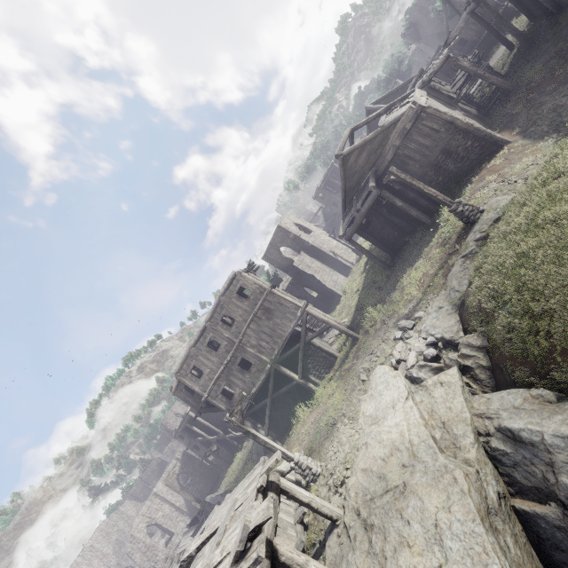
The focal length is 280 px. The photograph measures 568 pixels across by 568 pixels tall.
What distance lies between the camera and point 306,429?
17.8 metres

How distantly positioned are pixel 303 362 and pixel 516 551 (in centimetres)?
1718

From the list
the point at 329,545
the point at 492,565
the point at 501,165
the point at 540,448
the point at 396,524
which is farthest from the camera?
the point at 501,165

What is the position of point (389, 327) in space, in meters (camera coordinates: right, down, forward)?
(6.01, 2.46, 16.22)

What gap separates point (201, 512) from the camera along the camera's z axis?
2353 cm

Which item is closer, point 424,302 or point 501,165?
point 424,302

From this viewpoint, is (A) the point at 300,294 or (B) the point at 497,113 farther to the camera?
(A) the point at 300,294

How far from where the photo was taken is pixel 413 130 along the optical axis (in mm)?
18000

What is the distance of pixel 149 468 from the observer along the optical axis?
218 ft

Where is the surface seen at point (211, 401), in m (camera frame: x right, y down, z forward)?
(-5.25, 8.54, 20.62)

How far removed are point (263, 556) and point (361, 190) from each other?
21.3 meters

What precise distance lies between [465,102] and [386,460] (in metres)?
26.7

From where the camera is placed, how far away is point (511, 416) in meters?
7.07

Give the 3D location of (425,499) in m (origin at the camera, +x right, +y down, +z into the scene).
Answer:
(3.39, 5.16, 6.81)

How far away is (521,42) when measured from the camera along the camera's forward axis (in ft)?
68.1

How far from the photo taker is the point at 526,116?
16562 millimetres

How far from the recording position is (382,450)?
9.57 metres

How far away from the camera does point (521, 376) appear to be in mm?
7930

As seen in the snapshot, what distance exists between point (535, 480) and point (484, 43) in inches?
1796

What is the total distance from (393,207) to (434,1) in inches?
2100

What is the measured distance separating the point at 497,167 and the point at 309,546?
19.9 m

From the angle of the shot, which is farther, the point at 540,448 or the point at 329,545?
the point at 329,545

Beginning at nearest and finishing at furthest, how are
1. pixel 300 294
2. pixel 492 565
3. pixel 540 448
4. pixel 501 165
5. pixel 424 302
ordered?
pixel 492 565 < pixel 540 448 < pixel 424 302 < pixel 501 165 < pixel 300 294
